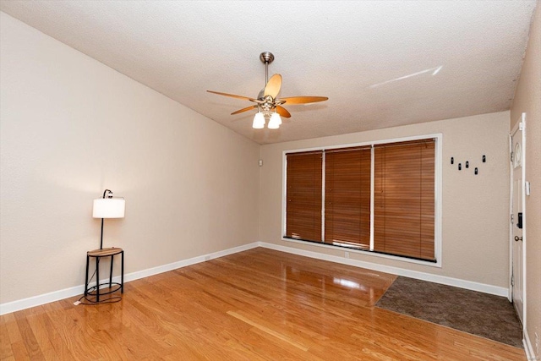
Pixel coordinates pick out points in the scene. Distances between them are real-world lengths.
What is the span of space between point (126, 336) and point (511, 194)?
4.65 m

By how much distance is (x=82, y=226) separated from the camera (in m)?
3.31

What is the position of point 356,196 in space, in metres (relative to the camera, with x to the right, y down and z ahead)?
(1.63, 0.30, 4.72)

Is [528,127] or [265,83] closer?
[528,127]

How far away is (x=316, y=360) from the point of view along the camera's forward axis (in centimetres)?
206

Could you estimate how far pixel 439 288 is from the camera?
3.60 metres

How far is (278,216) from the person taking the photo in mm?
5828

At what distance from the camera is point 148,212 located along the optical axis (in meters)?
4.01

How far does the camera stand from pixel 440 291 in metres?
3.51

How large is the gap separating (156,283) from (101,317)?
989 mm

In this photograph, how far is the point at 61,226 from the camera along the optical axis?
10.3ft

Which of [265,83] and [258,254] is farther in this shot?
[258,254]

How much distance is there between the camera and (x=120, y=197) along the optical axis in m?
3.69

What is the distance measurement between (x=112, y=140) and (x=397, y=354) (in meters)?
4.26

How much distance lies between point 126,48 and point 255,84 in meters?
1.66

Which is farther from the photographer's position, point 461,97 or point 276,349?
point 461,97

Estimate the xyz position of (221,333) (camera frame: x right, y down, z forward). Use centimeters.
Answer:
(-48, 151, 245)

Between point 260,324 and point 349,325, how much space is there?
0.94 m

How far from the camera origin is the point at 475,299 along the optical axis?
3242mm

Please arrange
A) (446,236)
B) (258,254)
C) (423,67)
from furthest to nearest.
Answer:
(258,254), (446,236), (423,67)

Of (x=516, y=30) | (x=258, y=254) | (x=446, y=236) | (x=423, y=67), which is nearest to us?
(x=516, y=30)

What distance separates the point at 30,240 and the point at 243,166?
3.71 meters

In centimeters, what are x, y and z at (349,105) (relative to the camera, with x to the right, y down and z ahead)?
(117, -111, 367)
